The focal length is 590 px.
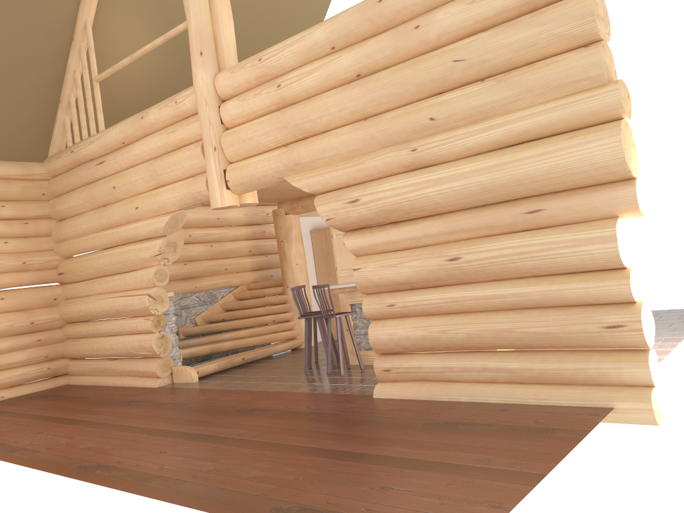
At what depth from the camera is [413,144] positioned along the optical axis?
6369 mm

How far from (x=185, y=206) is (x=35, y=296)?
4.44m

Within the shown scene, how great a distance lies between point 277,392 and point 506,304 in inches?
137

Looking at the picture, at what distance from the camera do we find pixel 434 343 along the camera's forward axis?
6.30 meters

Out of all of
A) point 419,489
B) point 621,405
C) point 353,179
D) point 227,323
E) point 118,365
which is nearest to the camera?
point 419,489

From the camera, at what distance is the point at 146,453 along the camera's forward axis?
18.8ft

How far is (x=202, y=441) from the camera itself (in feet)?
19.4

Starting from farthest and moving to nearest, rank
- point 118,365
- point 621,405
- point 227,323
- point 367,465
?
point 227,323
point 118,365
point 621,405
point 367,465

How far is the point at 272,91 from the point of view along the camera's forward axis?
301 inches

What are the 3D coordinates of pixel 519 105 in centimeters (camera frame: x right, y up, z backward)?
(168, 143, -561)

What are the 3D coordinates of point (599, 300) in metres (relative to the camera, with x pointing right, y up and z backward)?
(2.29, -0.39, -5.26)

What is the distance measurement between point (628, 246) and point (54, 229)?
10.3 meters

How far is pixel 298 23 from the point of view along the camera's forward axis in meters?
14.3

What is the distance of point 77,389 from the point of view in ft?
35.0

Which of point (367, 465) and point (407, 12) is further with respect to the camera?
point (407, 12)

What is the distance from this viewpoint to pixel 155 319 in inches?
385

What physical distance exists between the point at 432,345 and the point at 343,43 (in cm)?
363

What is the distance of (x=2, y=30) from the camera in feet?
32.6

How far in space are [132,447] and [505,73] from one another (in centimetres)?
527

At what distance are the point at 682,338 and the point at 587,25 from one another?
4.62m

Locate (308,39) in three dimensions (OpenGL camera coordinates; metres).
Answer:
(-0.40, 2.62, -7.15)

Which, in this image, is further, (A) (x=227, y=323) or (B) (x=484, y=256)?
(A) (x=227, y=323)

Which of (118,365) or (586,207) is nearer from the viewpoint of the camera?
(586,207)
